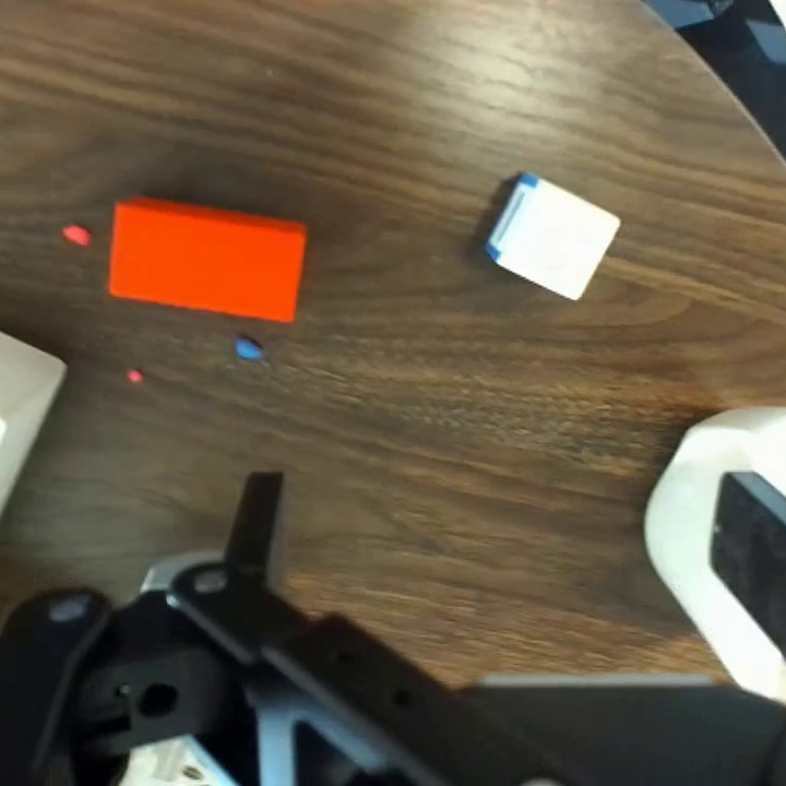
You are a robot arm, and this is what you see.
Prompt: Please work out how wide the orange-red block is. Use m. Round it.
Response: 0.03 m

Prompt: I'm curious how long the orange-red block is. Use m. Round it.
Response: 0.06 m

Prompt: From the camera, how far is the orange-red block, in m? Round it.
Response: 0.26 m

